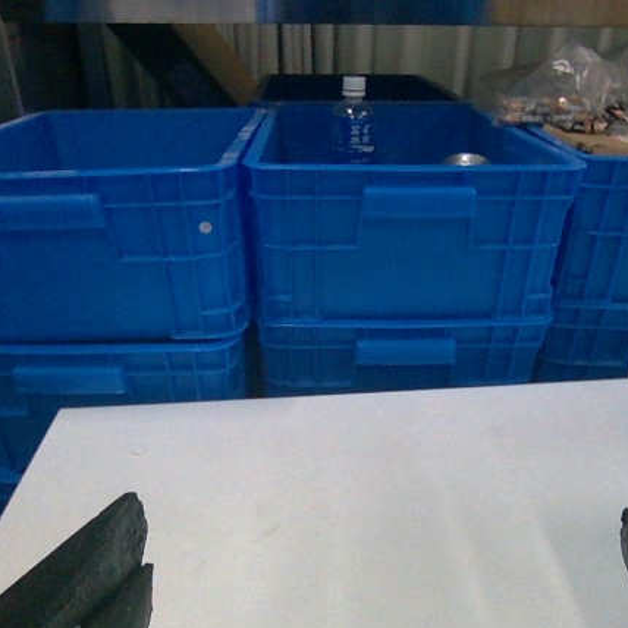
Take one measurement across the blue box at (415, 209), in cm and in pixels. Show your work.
Physical span ≈ 29.4 cm
Edge pixels: (255, 213), (566, 207)
Span in pixels = √((566 - 255)² + (213 - 207)²) = 311 px
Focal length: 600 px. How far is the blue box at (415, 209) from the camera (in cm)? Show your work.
Depth = focal length · physical span / span in pixels = 600 · 29.4 / 311 = 56.7 cm
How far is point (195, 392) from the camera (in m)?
0.579
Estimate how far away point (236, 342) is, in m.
0.574
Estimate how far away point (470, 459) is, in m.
0.503
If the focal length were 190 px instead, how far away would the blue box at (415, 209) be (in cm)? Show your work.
Depth = focal length · physical span / span in pixels = 190 · 29.4 / 311 = 18.0 cm
